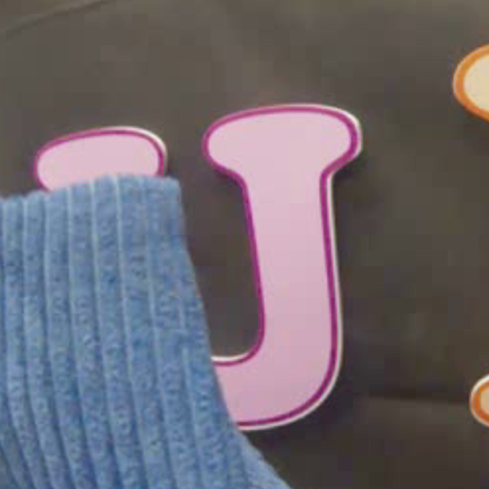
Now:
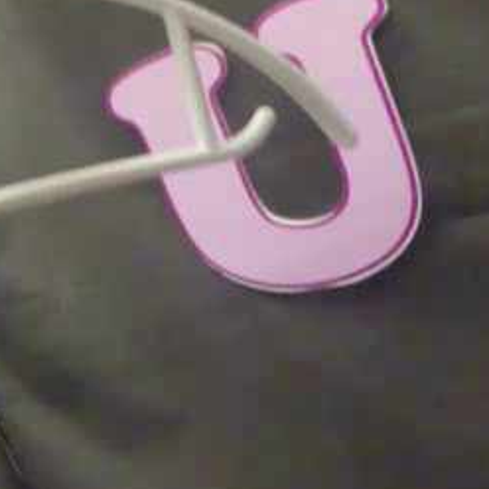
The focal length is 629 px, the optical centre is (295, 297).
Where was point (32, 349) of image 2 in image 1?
out of view
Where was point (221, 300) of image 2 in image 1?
hidden
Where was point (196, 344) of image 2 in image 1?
hidden
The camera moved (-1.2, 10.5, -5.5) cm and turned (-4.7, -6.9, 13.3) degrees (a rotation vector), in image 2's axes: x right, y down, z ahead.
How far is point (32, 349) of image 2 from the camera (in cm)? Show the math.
Match in image 1: out of view, so can't triangulate
Depth: about 72.4 cm
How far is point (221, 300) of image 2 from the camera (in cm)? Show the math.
Match in image 1: hidden, so can't triangulate
Depth: about 62.5 cm
